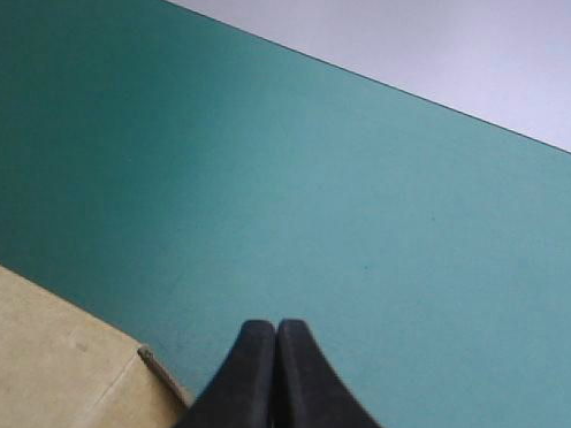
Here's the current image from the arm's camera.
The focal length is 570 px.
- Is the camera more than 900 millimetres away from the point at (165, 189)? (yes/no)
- no
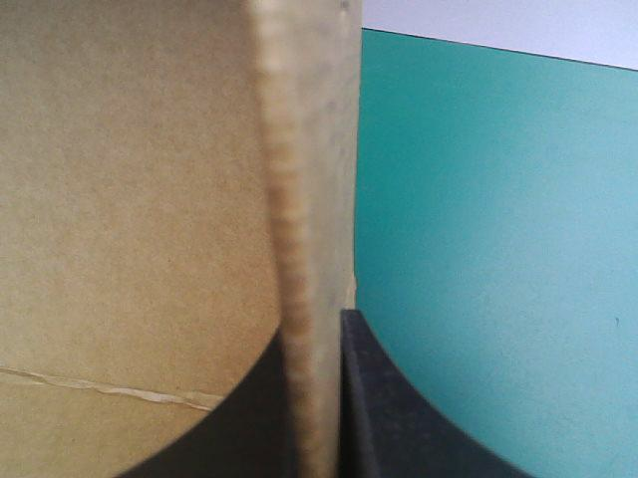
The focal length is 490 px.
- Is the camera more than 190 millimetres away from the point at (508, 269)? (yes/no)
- yes
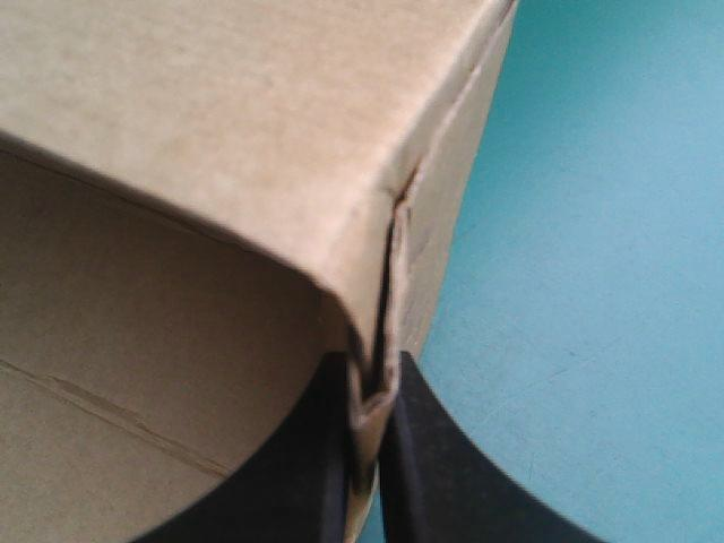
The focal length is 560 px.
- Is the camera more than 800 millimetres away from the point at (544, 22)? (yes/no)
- no
